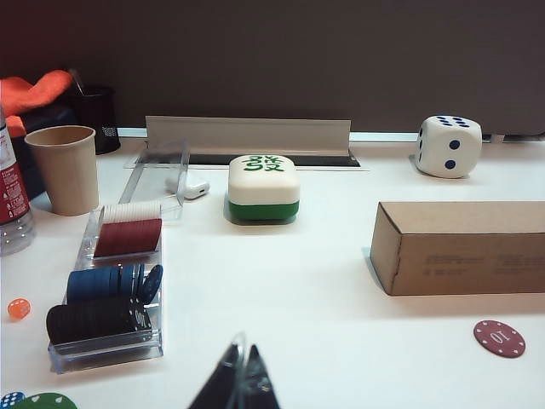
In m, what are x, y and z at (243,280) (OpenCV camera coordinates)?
(-0.036, 0.073, 0.376)

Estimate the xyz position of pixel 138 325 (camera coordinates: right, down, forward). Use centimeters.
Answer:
(-10.3, 8.7, 28.3)

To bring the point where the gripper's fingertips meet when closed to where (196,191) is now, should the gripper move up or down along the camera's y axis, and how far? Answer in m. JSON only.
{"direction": "up", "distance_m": 0.057}

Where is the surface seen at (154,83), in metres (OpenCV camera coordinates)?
(-0.221, -0.217, 0.686)

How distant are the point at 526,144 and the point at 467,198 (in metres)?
0.35

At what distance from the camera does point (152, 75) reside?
67.9cm

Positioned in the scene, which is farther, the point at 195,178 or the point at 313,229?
the point at 195,178

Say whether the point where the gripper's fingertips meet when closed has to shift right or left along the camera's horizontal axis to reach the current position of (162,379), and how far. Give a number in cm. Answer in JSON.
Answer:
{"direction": "left", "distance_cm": 7.4}

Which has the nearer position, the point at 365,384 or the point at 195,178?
the point at 365,384

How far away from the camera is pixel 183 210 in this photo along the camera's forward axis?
495mm

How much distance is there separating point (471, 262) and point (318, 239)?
0.524ft

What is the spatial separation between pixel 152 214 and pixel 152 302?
0.12 meters

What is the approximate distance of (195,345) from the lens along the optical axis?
30.4cm

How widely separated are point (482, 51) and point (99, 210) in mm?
679

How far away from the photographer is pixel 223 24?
644 millimetres

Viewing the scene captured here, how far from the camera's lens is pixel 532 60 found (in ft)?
2.31

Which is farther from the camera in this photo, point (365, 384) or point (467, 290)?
point (467, 290)

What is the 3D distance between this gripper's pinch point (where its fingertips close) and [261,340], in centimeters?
22.7

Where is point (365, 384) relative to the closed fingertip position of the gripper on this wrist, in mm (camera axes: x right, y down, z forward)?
(71, 90, 183)

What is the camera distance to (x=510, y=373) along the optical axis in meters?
0.29

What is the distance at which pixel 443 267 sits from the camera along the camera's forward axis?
1.160 ft

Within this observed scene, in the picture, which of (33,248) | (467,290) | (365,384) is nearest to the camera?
(365,384)

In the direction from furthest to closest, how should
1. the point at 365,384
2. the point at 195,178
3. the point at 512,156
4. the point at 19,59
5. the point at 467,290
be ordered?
the point at 512,156 > the point at 19,59 > the point at 195,178 > the point at 467,290 > the point at 365,384

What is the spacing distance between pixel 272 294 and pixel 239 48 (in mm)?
471

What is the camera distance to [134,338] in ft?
0.92

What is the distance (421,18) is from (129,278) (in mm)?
622

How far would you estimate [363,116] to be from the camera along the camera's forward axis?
741 mm
